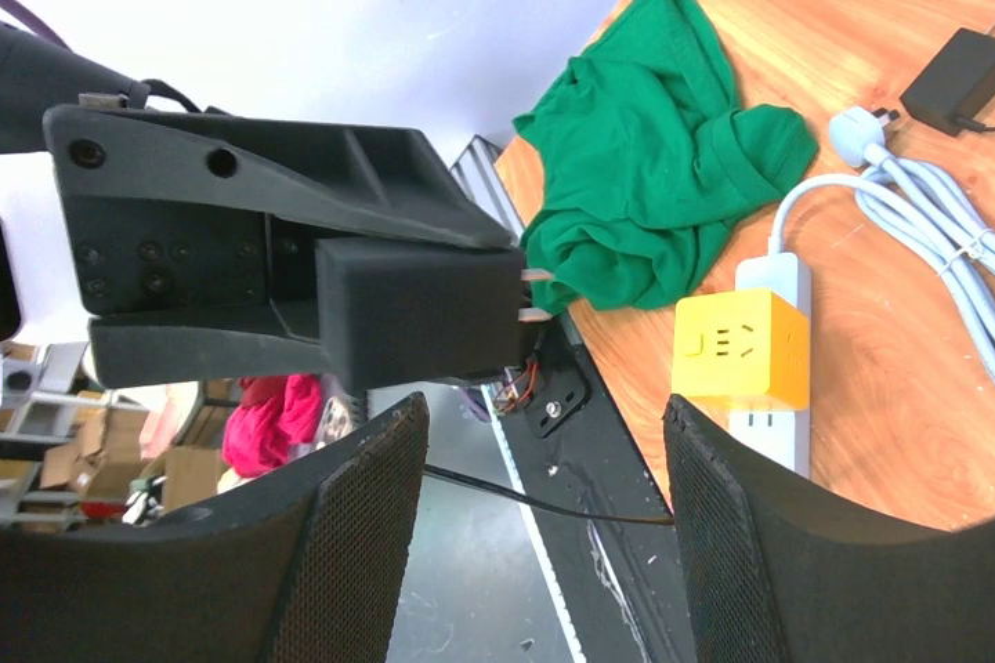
Q: Suppose the white plastic power strip at pixel (771, 431) were carried across to the other side of the gripper. Would the gripper then be to the left of it, as the camera sees it?
A: no
Q: Suppose a pointer is wrongly resting on the white plastic power strip at pixel (771, 431) instead of the black plug at pixel (972, 68). To fix it, should it slide right or left in the picture?
A: right
Q: Which side of the gripper, left or right, faces away from the black plug at pixel (972, 68) in the camera image?
A: left
Q: Zoomed in at the bottom of this image and scrolling up, which of the black plug at pixel (972, 68) or the yellow cube-shaped plastic socket block at pixel (740, 330) comes into view first?
A: the yellow cube-shaped plastic socket block
Q: From the camera's view, which side of the gripper is the yellow cube-shaped plastic socket block at pixel (740, 330) not on, right or left?
A: left
Q: Which side of centre, left or right, is the only one the yellow cube-shaped plastic socket block at pixel (740, 330) is present in?
A: right
